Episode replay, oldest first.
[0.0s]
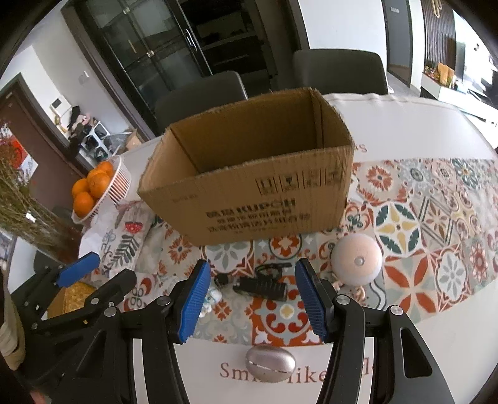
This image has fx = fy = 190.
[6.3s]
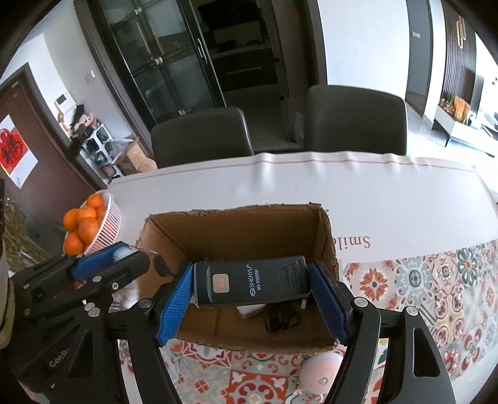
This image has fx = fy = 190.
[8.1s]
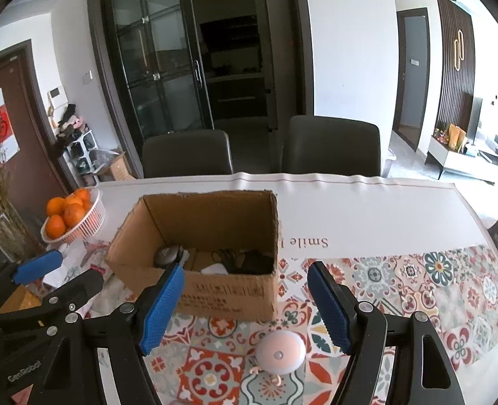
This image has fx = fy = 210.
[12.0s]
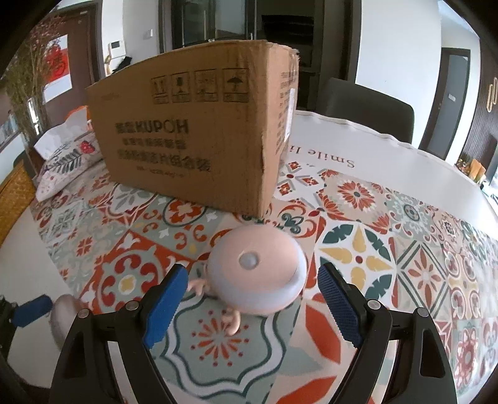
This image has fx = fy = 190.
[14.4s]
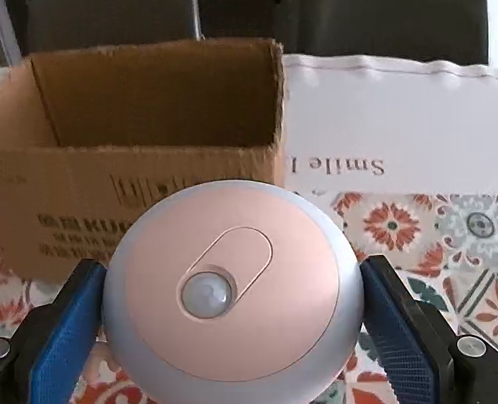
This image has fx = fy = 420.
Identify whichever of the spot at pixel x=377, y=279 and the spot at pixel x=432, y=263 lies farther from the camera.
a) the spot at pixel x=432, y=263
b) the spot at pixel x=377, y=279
a
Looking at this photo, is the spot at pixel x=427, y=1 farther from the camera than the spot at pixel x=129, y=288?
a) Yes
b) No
a
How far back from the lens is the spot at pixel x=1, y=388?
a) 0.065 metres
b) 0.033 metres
a
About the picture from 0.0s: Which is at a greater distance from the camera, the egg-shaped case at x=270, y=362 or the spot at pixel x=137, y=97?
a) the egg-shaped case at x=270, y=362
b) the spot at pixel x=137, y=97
b
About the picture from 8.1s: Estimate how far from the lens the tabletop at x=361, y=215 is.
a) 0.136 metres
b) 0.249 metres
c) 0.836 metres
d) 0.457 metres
d
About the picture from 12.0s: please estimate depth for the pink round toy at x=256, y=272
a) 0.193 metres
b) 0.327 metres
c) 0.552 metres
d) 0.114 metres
d
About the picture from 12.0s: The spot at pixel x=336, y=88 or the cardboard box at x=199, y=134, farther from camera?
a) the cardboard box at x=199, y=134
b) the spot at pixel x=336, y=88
b
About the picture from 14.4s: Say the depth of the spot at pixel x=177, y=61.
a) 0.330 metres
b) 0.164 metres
a
